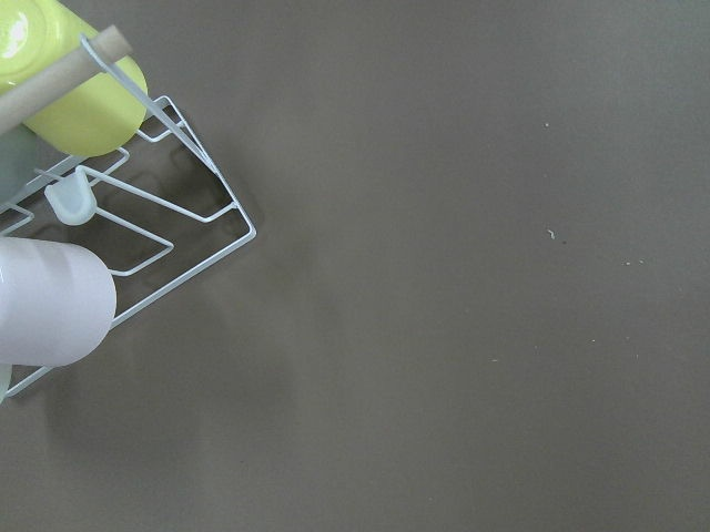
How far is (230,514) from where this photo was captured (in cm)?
37.1

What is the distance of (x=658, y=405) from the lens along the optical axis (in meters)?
0.37

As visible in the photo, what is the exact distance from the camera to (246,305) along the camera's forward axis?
0.39 meters

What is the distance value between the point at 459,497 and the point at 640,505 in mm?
128

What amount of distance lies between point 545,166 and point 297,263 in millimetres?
203

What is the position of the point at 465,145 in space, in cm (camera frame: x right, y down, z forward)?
(8.5, -9.6, 39.9)

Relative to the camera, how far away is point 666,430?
0.37 metres

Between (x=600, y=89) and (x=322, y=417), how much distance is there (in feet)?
1.08

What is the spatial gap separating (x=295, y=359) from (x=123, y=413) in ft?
0.44

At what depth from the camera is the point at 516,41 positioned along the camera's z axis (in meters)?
0.41

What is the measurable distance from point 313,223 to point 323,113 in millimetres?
88

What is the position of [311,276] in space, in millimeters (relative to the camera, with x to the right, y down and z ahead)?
(-34, 6, 391)

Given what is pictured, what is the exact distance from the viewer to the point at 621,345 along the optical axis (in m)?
0.38

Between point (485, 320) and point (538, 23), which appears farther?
point (538, 23)

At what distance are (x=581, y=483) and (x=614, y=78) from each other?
0.31 meters

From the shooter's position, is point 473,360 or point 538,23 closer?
point 473,360

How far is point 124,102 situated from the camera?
304 millimetres

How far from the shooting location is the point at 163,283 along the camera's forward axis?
0.39m

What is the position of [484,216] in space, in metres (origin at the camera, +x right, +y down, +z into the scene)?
(0.098, -0.040, 0.393)

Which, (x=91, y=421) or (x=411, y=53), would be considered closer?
(x=91, y=421)

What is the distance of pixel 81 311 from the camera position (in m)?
0.28
